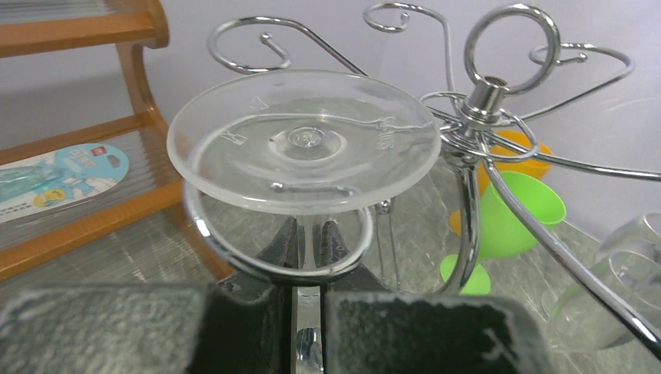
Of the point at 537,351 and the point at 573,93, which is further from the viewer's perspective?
the point at 573,93

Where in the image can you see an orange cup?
[525,166]

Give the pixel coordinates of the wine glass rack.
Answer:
(483, 101)

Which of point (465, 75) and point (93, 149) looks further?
point (465, 75)

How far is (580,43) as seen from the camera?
0.54m

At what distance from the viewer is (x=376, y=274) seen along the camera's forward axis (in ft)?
1.53

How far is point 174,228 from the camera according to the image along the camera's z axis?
46.6 cm

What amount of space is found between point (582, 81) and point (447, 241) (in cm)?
35.3

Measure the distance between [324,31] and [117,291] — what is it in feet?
2.19

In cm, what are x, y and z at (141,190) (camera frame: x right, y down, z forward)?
(-17.4, 0.1, 30.9)

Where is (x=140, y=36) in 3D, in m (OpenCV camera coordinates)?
(-0.140, -0.113, 0.247)

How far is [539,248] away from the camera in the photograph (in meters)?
0.55

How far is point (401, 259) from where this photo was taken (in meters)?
0.49

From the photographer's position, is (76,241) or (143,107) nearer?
(76,241)

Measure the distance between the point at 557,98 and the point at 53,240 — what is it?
2.396 feet

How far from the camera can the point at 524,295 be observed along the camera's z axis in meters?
0.48

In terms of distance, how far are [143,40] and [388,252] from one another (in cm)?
39.2

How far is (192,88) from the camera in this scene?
0.51 m

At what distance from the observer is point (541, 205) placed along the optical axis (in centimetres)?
38.3
